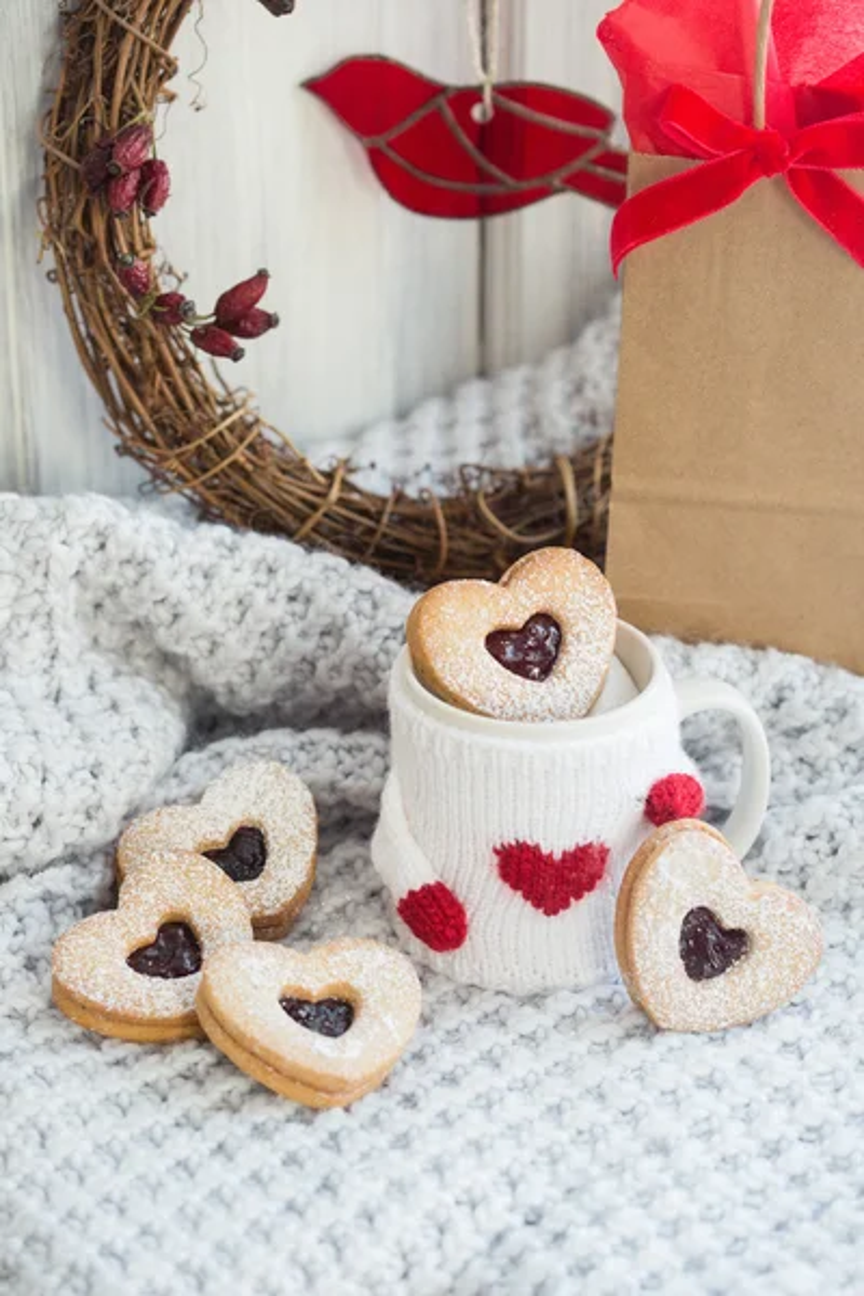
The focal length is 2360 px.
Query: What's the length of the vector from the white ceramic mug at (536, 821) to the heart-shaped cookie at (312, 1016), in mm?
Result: It's about 87 millimetres.
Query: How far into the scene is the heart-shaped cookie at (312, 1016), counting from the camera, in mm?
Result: Its depth is about 675 millimetres.
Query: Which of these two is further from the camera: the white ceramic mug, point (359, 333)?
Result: Point (359, 333) is the more distant one.
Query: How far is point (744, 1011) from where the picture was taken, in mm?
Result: Roughly 700 millimetres.
